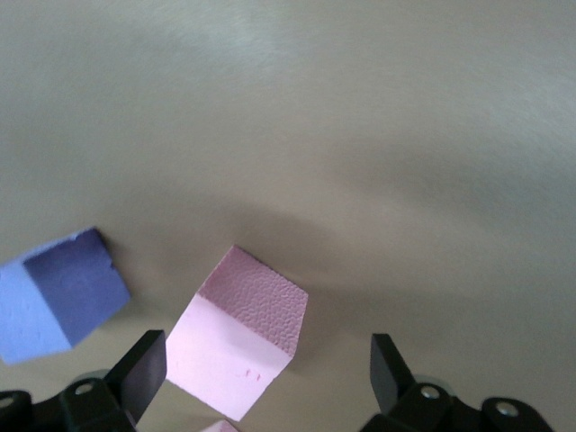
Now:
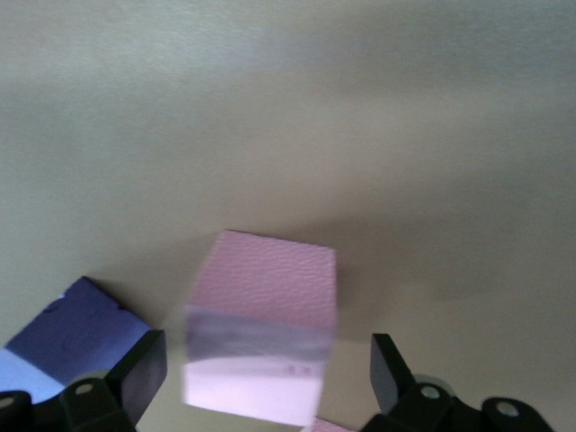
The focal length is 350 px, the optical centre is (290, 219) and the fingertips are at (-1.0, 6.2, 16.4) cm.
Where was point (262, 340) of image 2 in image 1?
[237, 342]
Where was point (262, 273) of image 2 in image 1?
[253, 292]
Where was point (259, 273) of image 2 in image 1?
[251, 291]
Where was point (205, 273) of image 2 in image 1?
[213, 275]
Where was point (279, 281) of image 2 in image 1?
[264, 303]
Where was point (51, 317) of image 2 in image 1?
[60, 252]
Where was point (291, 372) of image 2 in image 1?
[245, 374]
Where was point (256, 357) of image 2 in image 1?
[226, 354]
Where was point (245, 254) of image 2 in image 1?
[244, 271]
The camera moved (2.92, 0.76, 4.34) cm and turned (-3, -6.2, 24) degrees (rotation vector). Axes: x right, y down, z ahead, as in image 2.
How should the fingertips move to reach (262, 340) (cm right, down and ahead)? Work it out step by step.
In image 1: (237, 342)
Lens distortion: small
With the camera's turn undone = (237, 342) rotated by (3, 6.2, -24) degrees = (324, 325)
Shift in x = 324 - 262 = 62 px
Pixels from centre = 324 - 290 = 34 px
Depth = (focal length × move right - pixels from centre × move ahead) / shift = (350 × 2.92 - 34 × 4.34) / 62 = (1022 - 147.56) / 62 = 874.44 / 62 = 14.1 cm
Right of the camera = (x - centre x) × depth / focal length = (262 - 290) × 14.1 / 350 = -1.1 cm
Down from the camera = (y - centre y) × depth / focal length = (340 - 219) × 14.1 / 350 = 4.9 cm
From the fingertips = (right, down, depth) - fingertips = (-1.1, 4.9, 14.1) - (-1.0, 6.2, 16.4) = (-0.1, -1.3, -2.3) cm
Would closing now pinch that exact spot? maybe
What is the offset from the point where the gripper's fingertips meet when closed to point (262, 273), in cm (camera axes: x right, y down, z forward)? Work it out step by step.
In image 1: (253, 292)
Lens distortion: small
With the camera's turn undone = (253, 292) rotated by (3, 6.2, -24) degrees = (319, 274)
Shift in x = 319 - 262 = 57 px
Pixels from centre = 319 - 290 = 29 px
Depth = (focal length × move right - pixels from centre × move ahead) / shift = (350 × 2.92 - 29 × 4.34) / 57 = (1022 - 125.86) / 57 = 896.14 / 57 = 15.7 cm
Right of the camera = (x - centre x) × depth / focal length = (262 - 290) × 15.7 / 350 = -1.3 cm
Down from the camera = (y - centre y) × depth / focal length = (273 - 219) × 15.7 / 350 = 2.4 cm
From the fingertips = (right, down, depth) - fingertips = (-1.3, 2.4, 15.7) - (-1.0, 6.2, 16.4) = (-0.3, -3.8, -0.7) cm
Would closing now pinch that exact spot? no
